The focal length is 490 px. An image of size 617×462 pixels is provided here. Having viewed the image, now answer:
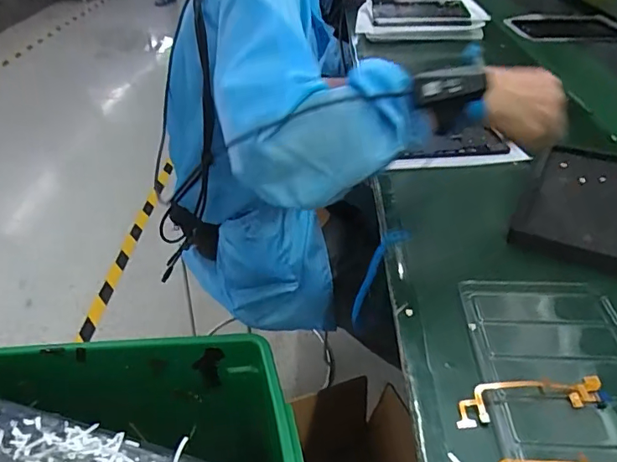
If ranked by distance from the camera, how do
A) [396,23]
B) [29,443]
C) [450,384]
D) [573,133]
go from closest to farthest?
[450,384] → [29,443] → [573,133] → [396,23]

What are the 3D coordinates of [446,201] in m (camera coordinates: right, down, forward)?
(0.211, -0.046, 0.760)

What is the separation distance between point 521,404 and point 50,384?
0.596 metres

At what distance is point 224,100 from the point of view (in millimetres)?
553

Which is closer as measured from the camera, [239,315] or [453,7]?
[239,315]

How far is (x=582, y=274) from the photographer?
0.535 m

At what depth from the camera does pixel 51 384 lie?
66.9 cm

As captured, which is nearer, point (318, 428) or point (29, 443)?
point (29, 443)

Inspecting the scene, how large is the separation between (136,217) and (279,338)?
853 mm

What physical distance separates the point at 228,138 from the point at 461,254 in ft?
1.487

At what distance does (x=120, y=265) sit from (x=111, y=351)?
1.196 meters

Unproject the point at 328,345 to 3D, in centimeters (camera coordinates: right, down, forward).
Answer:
(5.4, 31.9, 137.1)

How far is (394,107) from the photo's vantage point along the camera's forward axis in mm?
509

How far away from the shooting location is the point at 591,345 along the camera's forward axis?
1.523ft

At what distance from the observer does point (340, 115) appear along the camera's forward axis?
0.513 meters

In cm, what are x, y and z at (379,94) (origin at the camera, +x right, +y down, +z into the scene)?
(7.1, -13.6, 49.3)

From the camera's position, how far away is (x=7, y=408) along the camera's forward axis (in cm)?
61.6

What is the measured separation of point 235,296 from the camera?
2.966 ft

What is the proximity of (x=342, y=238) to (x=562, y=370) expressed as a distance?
525 mm

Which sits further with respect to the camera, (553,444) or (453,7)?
(453,7)

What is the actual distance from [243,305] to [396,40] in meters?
0.871

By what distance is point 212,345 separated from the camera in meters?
0.642

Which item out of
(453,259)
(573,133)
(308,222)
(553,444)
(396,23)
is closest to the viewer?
(553,444)
